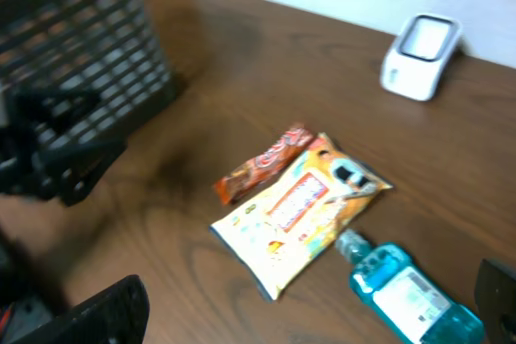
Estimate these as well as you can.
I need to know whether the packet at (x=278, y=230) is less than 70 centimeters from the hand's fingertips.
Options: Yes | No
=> Yes
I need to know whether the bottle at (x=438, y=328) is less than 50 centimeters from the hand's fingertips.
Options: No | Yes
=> Yes
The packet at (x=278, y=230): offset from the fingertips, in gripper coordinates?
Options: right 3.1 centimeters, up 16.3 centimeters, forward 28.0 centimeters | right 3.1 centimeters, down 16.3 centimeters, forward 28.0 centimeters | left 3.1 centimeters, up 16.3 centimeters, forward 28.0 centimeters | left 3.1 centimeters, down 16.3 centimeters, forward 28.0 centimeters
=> left 3.1 centimeters, down 16.3 centimeters, forward 28.0 centimeters
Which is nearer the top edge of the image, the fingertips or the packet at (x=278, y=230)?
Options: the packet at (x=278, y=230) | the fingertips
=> the packet at (x=278, y=230)
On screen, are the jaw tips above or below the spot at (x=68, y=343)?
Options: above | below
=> above
